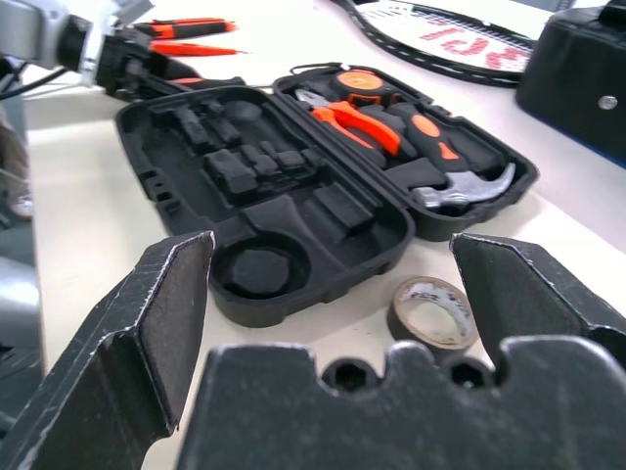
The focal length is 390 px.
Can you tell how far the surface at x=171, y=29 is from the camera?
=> approximately 523 mm
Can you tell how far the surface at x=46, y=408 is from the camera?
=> approximately 50 mm
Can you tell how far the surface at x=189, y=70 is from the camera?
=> approximately 395 mm
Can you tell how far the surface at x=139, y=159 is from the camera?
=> approximately 278 mm
